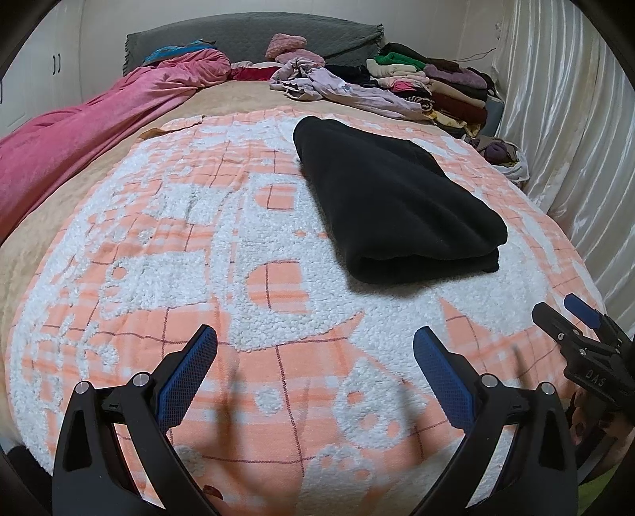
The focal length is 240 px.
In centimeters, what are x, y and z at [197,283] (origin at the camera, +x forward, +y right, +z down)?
(17.7, -9.3, 1.8)

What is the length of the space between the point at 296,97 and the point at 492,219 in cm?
81.8

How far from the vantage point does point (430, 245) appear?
0.576 feet

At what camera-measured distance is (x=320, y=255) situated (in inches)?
8.49

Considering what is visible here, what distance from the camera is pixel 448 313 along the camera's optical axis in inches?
7.17

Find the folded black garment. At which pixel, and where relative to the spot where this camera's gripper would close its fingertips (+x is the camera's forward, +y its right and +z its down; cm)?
(397, 206), offset (4.6, 6.3, -7.6)

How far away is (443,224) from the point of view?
7.28 inches

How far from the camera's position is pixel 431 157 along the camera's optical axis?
0.291 m

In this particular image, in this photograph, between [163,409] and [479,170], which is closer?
[163,409]

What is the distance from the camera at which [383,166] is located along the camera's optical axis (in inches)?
8.03

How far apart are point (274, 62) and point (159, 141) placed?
140.2cm

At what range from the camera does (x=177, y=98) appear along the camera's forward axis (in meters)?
0.683

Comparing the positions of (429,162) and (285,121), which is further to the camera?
(285,121)

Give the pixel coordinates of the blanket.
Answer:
(179, 238)

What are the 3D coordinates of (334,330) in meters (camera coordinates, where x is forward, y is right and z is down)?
(0.163, 0.013, 0.047)

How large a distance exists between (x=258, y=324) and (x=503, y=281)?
0.851 feet

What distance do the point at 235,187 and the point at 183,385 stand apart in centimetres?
24.7

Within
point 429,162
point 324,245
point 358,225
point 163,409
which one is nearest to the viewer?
point 163,409

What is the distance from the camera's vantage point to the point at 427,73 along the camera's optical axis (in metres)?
1.237
